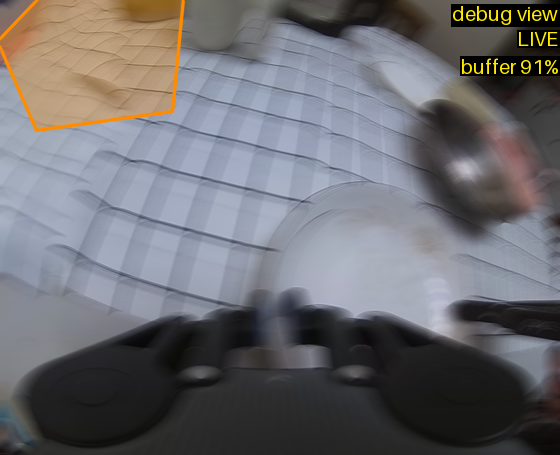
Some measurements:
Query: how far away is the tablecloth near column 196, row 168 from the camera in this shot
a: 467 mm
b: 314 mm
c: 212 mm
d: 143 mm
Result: c
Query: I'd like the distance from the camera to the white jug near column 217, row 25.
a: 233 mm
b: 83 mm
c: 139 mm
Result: a
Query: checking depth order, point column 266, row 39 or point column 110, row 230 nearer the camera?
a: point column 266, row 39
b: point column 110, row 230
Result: b
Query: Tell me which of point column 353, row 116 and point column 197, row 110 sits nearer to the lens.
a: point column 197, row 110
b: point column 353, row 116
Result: a
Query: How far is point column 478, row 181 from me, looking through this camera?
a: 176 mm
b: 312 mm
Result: b
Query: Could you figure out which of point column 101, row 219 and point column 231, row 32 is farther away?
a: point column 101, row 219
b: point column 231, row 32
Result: b
